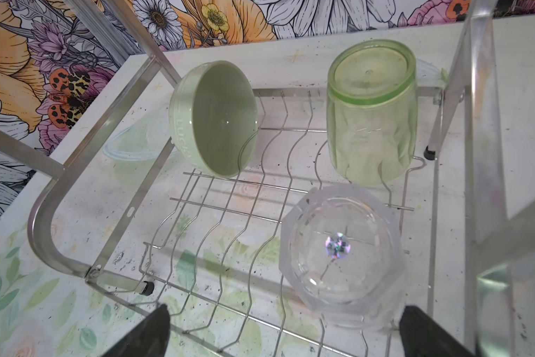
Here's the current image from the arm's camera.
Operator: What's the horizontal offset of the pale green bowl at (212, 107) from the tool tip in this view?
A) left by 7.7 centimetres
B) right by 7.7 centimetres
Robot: A
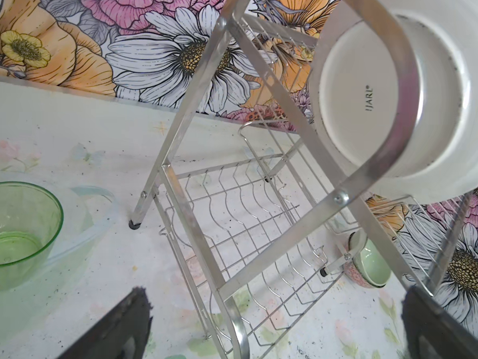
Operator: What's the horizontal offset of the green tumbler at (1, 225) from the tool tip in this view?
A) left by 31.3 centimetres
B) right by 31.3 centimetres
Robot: A
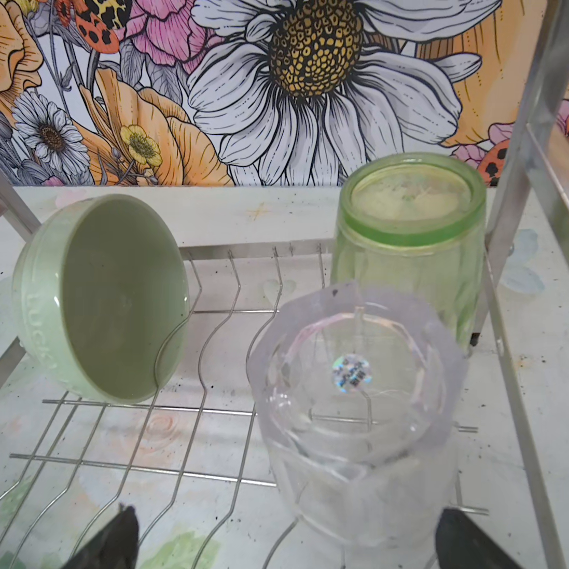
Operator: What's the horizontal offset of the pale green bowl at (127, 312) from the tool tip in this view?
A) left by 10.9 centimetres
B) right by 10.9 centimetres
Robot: A
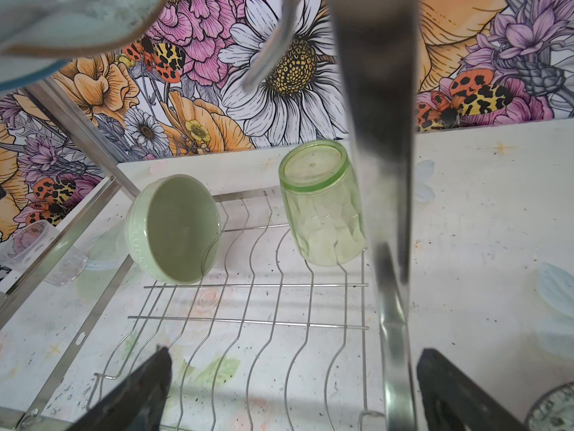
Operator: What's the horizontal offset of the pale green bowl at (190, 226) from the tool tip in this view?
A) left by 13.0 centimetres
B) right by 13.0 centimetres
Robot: A
